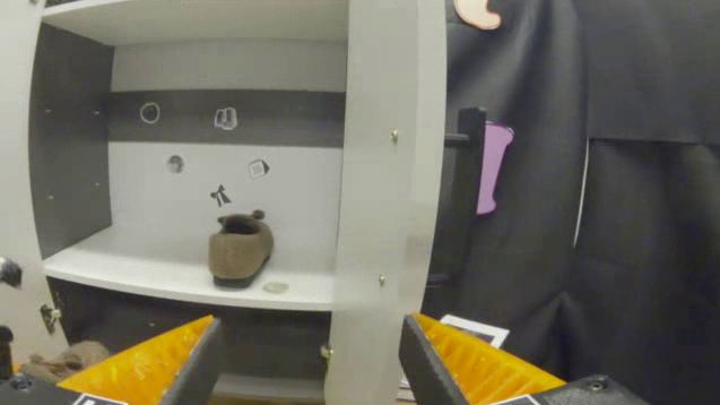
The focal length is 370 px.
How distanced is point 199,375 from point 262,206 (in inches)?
24.42

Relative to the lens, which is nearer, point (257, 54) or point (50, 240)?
point (50, 240)

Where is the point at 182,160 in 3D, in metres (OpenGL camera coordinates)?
(-0.357, 0.095, -0.659)

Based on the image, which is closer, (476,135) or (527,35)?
(476,135)

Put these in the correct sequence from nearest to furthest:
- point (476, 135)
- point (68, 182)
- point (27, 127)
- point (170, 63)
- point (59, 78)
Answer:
point (476, 135) → point (27, 127) → point (59, 78) → point (68, 182) → point (170, 63)

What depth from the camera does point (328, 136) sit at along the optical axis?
2.274ft

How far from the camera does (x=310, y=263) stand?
60.1 centimetres

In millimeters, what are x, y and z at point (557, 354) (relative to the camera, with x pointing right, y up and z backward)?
(770, -653, -1104)

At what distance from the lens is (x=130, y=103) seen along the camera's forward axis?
61.1 centimetres

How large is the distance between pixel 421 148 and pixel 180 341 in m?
0.14

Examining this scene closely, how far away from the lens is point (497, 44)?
92.7 cm

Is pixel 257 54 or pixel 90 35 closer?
pixel 90 35

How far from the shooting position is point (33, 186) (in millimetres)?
370

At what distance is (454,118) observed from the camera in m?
0.97

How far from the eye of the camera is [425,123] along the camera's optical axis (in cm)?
16.9

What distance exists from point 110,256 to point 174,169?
0.823ft

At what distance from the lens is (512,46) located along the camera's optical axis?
93.0cm

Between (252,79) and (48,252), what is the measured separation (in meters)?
0.53

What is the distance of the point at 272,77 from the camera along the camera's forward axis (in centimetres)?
65.1

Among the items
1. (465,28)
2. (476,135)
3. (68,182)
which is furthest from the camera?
(465,28)

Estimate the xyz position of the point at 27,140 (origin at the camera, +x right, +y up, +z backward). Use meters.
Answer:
(-0.466, 0.092, -0.339)

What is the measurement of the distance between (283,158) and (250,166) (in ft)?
0.22

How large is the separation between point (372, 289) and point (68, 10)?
0.56 metres
